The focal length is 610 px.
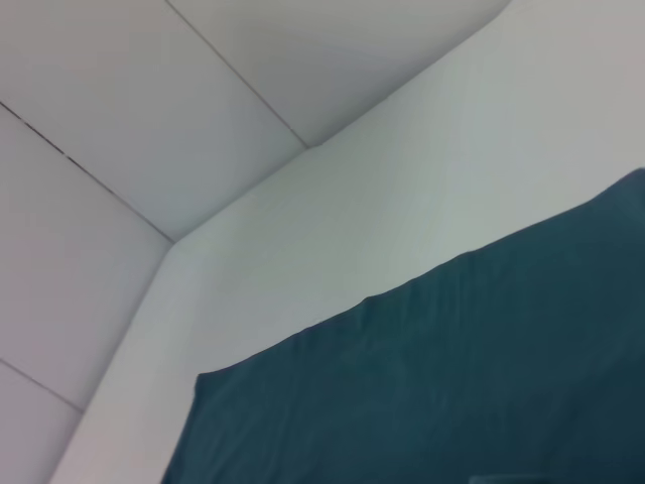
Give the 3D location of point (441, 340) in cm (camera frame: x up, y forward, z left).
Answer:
(-7.6, 48.8, -9.0)

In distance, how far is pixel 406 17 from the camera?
84.7 centimetres

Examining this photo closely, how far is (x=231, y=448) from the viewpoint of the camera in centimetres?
60.3

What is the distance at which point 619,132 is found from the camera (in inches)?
19.69

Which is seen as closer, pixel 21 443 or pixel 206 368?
pixel 206 368

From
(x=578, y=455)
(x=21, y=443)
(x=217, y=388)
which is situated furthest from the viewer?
(x=21, y=443)

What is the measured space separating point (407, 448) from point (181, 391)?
1.333 feet

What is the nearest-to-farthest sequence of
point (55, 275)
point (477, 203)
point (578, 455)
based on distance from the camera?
point (578, 455) → point (477, 203) → point (55, 275)

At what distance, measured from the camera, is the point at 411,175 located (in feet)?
2.315

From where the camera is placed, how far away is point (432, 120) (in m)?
0.760

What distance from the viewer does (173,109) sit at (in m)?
1.020

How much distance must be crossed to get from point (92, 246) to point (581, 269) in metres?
0.902

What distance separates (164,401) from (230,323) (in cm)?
12.7

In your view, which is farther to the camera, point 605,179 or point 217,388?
point 217,388

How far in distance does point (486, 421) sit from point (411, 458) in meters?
0.062

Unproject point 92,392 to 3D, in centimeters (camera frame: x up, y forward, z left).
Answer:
(-24.1, 100.4, 38.5)

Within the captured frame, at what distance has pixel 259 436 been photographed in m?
0.581

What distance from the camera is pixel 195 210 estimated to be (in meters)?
1.167

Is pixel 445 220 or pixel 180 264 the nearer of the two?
pixel 445 220

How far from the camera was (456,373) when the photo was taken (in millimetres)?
454

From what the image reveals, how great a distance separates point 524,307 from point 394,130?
1.403 ft

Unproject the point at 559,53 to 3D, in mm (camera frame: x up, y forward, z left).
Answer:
(200, 647, -242)

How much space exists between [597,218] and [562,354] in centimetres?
11.6
